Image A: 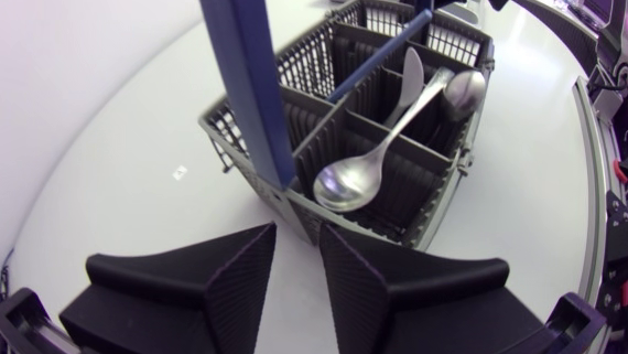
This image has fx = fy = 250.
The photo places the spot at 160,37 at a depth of 462 millimeters.
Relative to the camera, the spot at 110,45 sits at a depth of 357 millimeters.
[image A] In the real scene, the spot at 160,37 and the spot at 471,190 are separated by 691 millimeters, point to point.
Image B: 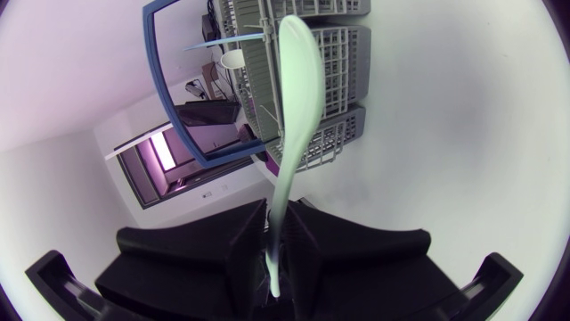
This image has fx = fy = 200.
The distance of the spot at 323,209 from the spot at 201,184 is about 2565 millimeters.
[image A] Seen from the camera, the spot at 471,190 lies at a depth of 221 millimeters.
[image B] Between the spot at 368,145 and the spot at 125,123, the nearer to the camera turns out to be the spot at 368,145.
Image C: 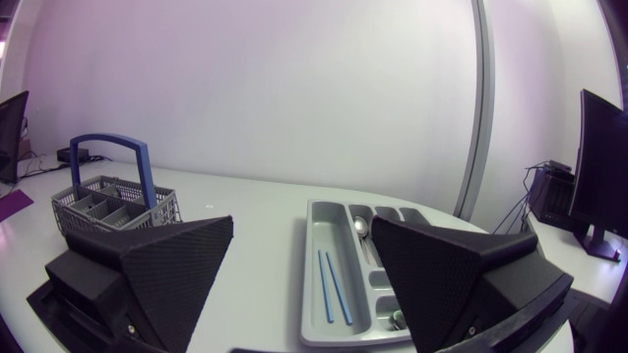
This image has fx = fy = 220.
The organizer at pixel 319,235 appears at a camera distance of 474 millimeters.
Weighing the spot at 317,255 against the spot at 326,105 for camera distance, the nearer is the spot at 317,255.
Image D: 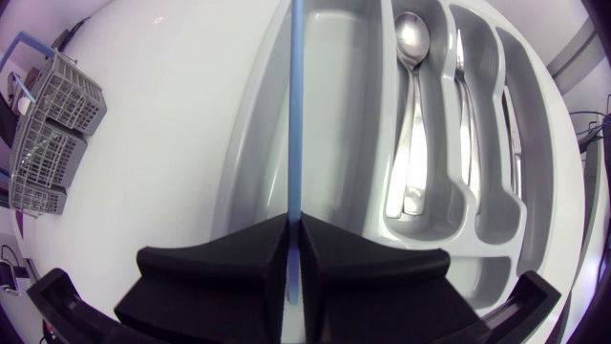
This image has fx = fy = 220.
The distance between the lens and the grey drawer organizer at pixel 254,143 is 134 millimeters.
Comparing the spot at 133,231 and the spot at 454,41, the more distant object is the spot at 133,231.
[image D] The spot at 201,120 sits 187 millimeters from the camera.
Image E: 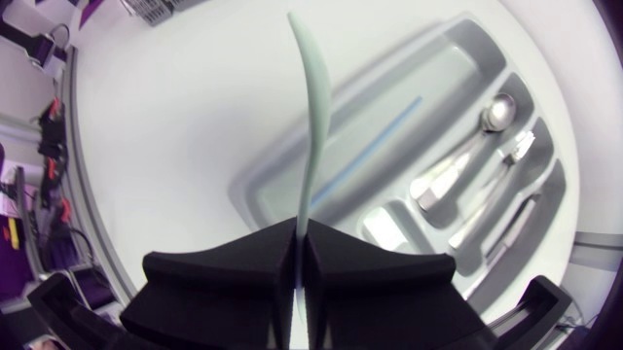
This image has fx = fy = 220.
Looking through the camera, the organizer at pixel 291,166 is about 216 millimeters away.
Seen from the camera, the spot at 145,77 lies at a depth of 256 millimeters.
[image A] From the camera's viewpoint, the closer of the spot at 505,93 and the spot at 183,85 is the spot at 505,93.
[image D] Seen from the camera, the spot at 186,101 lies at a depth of 196 millimeters.
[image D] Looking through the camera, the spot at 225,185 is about 119 millimeters away.
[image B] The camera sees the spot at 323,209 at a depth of 503 millimeters.
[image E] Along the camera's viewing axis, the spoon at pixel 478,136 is 199 millimeters out.
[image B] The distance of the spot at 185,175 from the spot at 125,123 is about 2238 millimeters.
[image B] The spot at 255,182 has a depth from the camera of 2987 millimeters.
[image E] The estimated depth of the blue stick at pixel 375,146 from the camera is 214 millimeters.
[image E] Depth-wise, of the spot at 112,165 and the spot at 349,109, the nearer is the spot at 349,109.
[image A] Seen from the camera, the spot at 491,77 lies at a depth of 296 millimeters.
